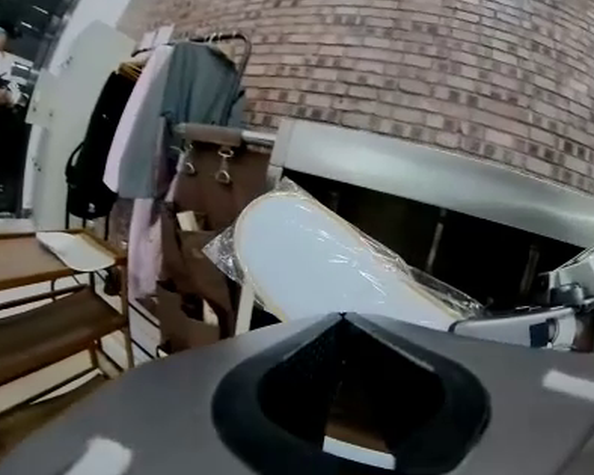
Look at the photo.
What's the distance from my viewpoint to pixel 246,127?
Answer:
About 98.1 cm from the camera.
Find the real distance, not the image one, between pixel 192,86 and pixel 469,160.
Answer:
approx 83.4 cm
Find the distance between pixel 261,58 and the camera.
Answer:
Around 91.6 cm.
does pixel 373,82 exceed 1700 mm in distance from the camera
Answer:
no
